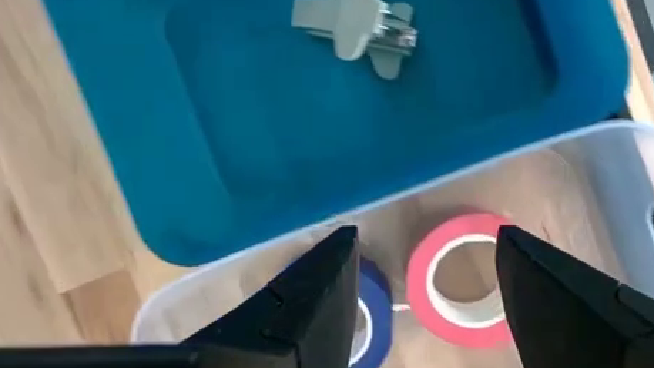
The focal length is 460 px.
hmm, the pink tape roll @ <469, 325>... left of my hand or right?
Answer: right
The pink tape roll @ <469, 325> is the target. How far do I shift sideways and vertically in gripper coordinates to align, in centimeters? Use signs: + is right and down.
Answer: 2.6, 8.9
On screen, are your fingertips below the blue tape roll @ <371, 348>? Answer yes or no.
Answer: no
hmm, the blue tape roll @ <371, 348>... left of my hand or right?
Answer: left
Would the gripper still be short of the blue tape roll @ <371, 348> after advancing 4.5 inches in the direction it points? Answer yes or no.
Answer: no
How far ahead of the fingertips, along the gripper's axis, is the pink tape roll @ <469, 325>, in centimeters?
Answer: 7.7
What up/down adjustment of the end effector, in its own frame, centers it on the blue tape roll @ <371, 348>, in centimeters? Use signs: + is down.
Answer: 9.5
